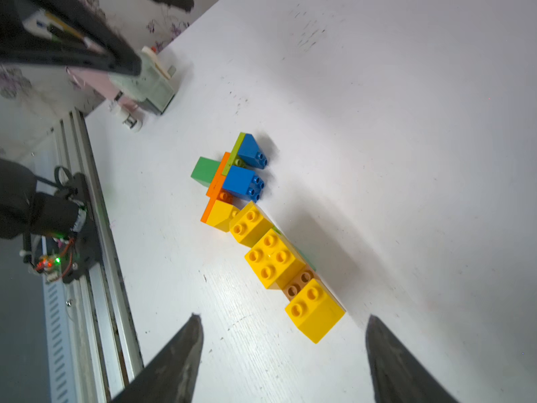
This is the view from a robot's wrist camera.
Would the hand remain short of the green stem at (236, 153) following a 0.4 m forward move along its axis?
nope
Is the green stem at (236, 153) leftwards compared to the claw?
yep
